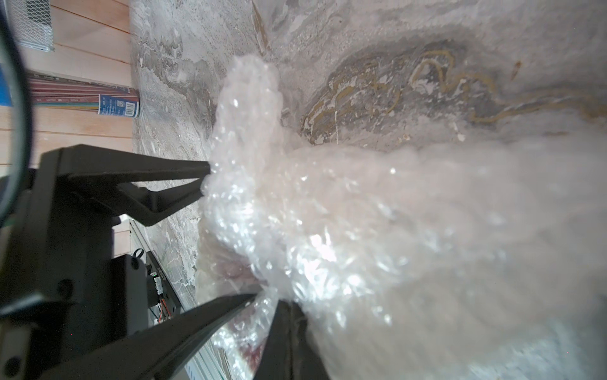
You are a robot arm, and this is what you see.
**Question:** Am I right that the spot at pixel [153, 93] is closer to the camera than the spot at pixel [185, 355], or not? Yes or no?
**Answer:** No.

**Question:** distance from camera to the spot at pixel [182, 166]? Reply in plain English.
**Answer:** Close to 5.2 inches.

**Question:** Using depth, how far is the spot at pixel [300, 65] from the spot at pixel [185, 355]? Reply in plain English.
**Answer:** Best guess: 7.4 inches.

